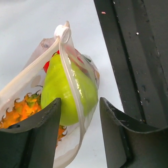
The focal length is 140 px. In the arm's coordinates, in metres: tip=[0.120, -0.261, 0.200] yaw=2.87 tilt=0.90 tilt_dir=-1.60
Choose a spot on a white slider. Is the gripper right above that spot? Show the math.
White slider: pixel (62, 32)
Where the gripper would land: (80, 101)
Offset right in the picture ~ -0.017 m
Offset up in the picture ~ 0.074 m
Picture right, in the arm's axes = (cos(yaw), sin(yaw)) = (cos(2.87), sin(2.87)) = (-0.963, 0.268)
Picture up, in the arm's axes = (-sin(yaw), cos(yaw)) = (-0.268, -0.963)
Move = offset right * picture right + offset up * picture up = -0.017 * (-0.963, 0.268) + 0.074 * (-0.268, -0.963) = (-0.003, -0.076) m
New position = tip + move = (0.120, -0.261) + (-0.003, -0.076) = (0.117, -0.337) m
Distance to move = sqrt((-0.003)**2 + (-0.076)**2) = 0.076 m
Lined up (within 0.02 m)? 0.076 >= 0.02, so no
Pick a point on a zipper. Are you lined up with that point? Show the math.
Zipper: pixel (72, 84)
Where the gripper would land: (80, 101)
Offset right in the picture ~ -0.007 m
Offset up in the picture ~ 0.018 m
Picture right, in the arm's axes = (cos(yaw), sin(yaw)) = (cos(2.87), sin(2.87)) = (-0.963, 0.268)
Picture up, in the arm's axes = (-sin(yaw), cos(yaw)) = (-0.268, -0.963)
Move = offset right * picture right + offset up * picture up = -0.007 * (-0.963, 0.268) + 0.018 * (-0.268, -0.963) = (0.002, -0.019) m
New position = tip + move = (0.120, -0.261) + (0.002, -0.019) = (0.122, -0.280) m
Distance to move = sqrt(0.002**2 + (-0.019)**2) = 0.019 m
Lined up (within 0.02 m)? 0.019 < 0.02, so yes
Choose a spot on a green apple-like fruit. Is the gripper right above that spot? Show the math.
Green apple-like fruit: pixel (61, 89)
Where the gripper would land: (80, 101)
Offset right in the picture ~ -0.021 m
Offset up in the picture ~ 0.013 m
Picture right, in the arm's axes = (cos(yaw), sin(yaw)) = (cos(2.87), sin(2.87)) = (-0.963, 0.268)
Picture up, in the arm's axes = (-sin(yaw), cos(yaw)) = (-0.268, -0.963)
Move = offset right * picture right + offset up * picture up = -0.021 * (-0.963, 0.268) + 0.013 * (-0.268, -0.963) = (0.017, -0.018) m
New position = tip + move = (0.120, -0.261) + (0.017, -0.018) = (0.137, -0.279) m
Distance to move = sqrt(0.017**2 + (-0.018)**2) = 0.025 m
Lined up (within 0.02 m)? 0.025 >= 0.02, so no
